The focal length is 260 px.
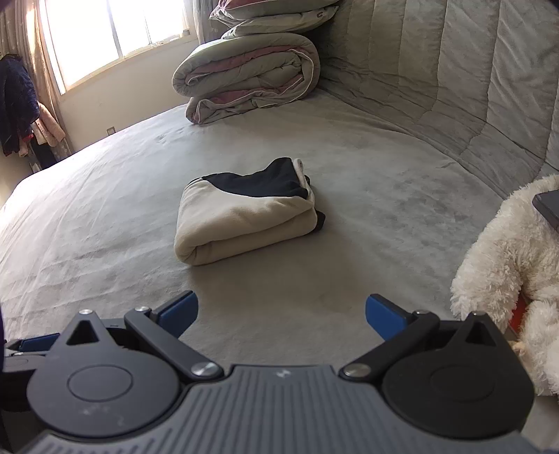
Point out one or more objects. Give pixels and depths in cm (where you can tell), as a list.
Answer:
- quilted grey headboard (471, 80): 32.3 cm
- fluffy white plush toy (513, 257)
- folded garment (244, 217): 30.5 cm
- bright window (112, 34)

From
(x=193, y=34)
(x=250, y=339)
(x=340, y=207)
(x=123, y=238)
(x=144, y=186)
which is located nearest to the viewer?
(x=250, y=339)

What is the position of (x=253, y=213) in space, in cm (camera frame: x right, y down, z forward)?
(-3.2, -2.2, 30.4)

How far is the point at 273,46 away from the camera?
71.9 centimetres

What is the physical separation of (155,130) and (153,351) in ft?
3.653

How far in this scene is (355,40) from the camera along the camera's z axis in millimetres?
633

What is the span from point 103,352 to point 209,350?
20.3cm

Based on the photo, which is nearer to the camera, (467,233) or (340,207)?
(467,233)

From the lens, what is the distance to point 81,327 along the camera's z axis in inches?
2.60

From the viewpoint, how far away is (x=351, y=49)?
2.176 feet

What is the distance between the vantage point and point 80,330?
0.065 m

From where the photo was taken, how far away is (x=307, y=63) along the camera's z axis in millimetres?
748

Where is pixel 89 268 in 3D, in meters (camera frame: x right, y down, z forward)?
(-0.337, 0.064, 0.362)

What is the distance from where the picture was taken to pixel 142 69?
5.787 ft

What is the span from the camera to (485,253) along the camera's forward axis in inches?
8.03

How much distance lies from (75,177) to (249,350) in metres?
1.008

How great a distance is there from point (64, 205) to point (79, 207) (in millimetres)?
133
